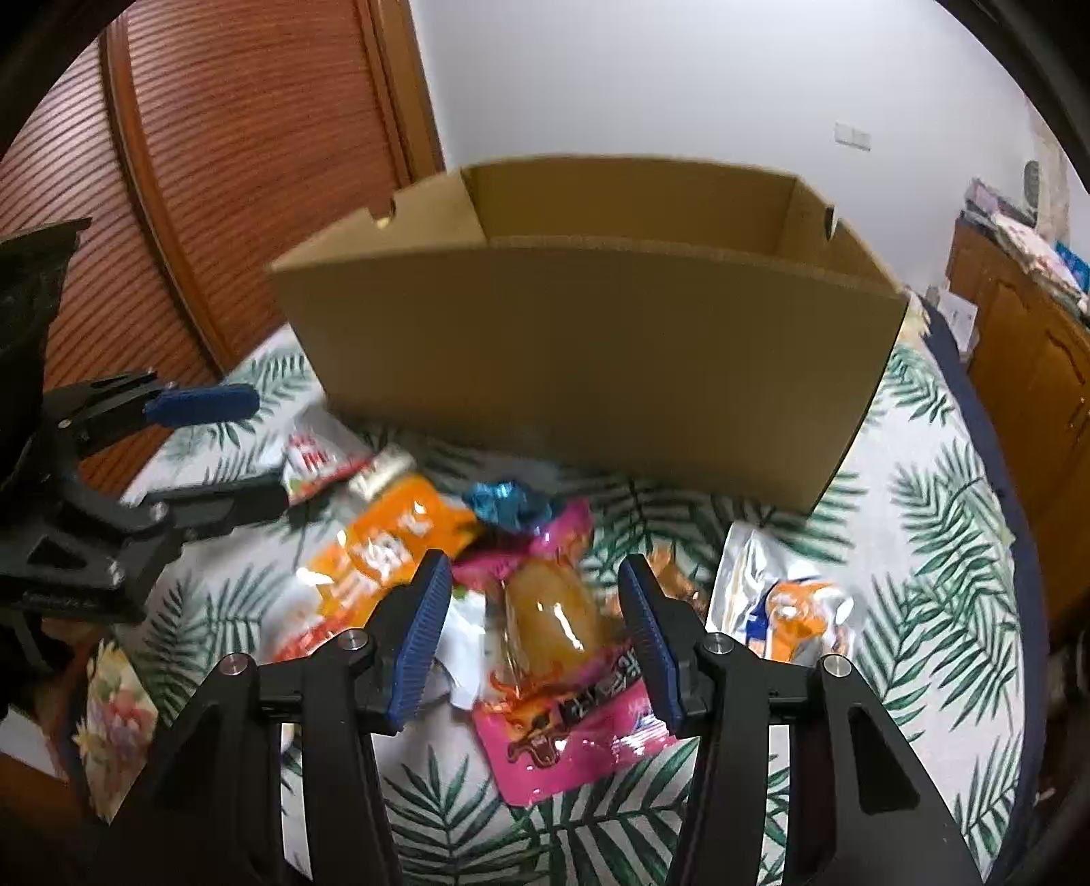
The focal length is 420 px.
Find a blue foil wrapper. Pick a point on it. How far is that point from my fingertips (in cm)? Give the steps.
Where the fingertips would meet: pixel (536, 567), depth ≈ 12.9 cm
Blue foil wrapper: pixel (509, 506), depth ≈ 16.1 cm
Ahead = object depth - fingertip depth = 16.1 - 12.9 = 3.2 cm
Right of the fingertips ≈ -1.0 cm
Down from the fingertips ≈ -1.6 cm
Distance = sqrt(ahead^2 + right^2 + down^2) = sqrt(3.2^2 + (-1.0)^2 + (-1.6)^2) = 3.7 cm
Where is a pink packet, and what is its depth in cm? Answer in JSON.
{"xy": [546, 745], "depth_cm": 12.6}
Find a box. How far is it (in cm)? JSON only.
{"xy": [672, 321], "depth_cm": 13.4}
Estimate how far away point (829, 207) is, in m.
0.164
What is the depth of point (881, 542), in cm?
15.7
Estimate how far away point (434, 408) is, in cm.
22.7
